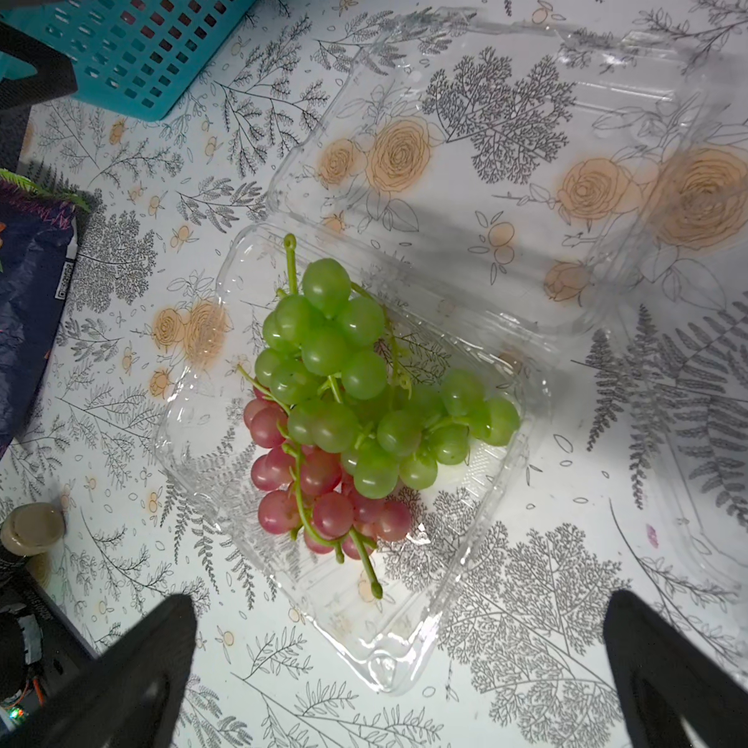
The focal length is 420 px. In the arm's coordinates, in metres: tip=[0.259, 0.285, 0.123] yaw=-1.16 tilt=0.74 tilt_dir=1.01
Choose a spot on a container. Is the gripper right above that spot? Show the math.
Container: pixel (474, 211)
Where the gripper would land: (506, 524)
Gap right in the image ≈ -0.012 m
Gap up in the image ≈ 0.144 m
Image right, in the arm's axes = (cos(yaw), sin(yaw)) = (cos(-1.16), sin(-1.16)) = (0.399, -0.917)
Image up, in the arm's axes = (-sin(yaw), cos(yaw)) = (0.917, 0.399)
Move = gap right × image right + gap up × image up = -0.012 × (0.399, -0.917) + 0.144 × (0.917, 0.399) = (0.127, 0.068) m
Target = tip + move = (0.259, 0.285) + (0.127, 0.068) = (0.386, 0.353) m
Distance to move = √(0.127² + 0.068²) = 0.144 m
Lined up (within 0.02 m)? 0.144 ≥ 0.02, so no
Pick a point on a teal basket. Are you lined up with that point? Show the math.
Teal basket: pixel (137, 48)
Where the gripper would land: (506, 524)
Gap right in the image ≈ -0.228 m
Gap up in the image ≈ 0.278 m
Image right, in the arm's axes = (cos(yaw), sin(yaw)) = (cos(-1.16), sin(-1.16)) = (0.399, -0.917)
Image up, in the arm's axes = (-sin(yaw), cos(yaw)) = (0.917, 0.399)
Move = gap right × image right + gap up × image up = -0.228 × (0.399, -0.917) + 0.278 × (0.917, 0.399) = (0.164, 0.320) m
Target = tip + move = (0.259, 0.285) + (0.164, 0.320) = (0.423, 0.605) m
Distance to move = √(0.164² + 0.320²) = 0.360 m
Lined up (within 0.02 m)? 0.360 ≥ 0.02, so no
